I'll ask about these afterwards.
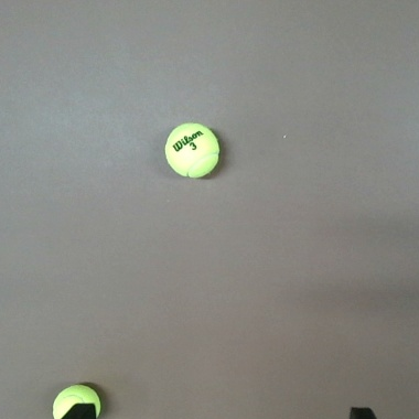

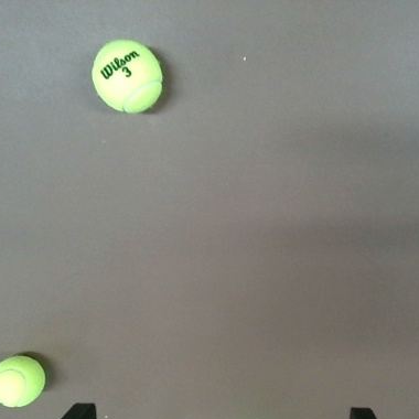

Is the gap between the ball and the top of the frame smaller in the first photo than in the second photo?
no
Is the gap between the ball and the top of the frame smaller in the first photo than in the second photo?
no
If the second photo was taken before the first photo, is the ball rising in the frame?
no
